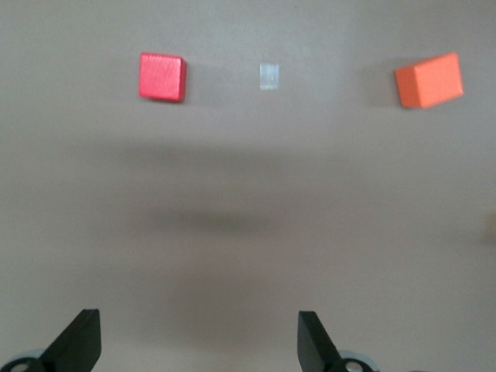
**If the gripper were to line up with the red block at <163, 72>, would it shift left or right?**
Left.

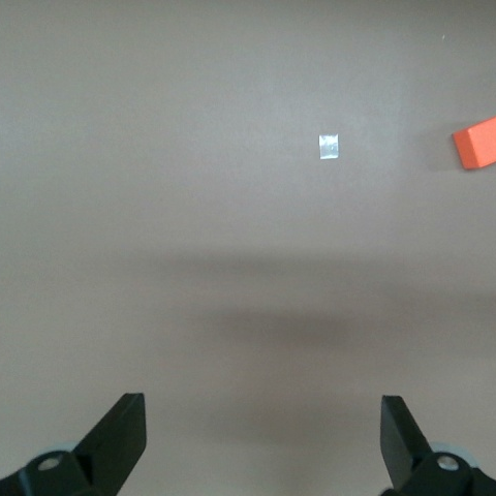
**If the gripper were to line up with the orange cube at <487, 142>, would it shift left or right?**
Right.

